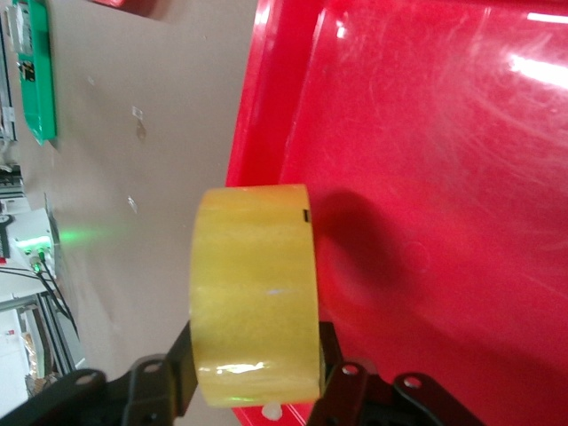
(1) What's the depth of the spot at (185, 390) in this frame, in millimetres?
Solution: ~127 millimetres
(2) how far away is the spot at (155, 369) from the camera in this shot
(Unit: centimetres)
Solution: ~11.4 centimetres
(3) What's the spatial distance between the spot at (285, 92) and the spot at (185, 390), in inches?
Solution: ~6.7 inches
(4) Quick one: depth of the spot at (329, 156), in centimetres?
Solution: ~20.9 centimetres
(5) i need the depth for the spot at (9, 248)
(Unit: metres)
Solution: ~0.974 metres
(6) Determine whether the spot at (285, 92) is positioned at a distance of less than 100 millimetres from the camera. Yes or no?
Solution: no
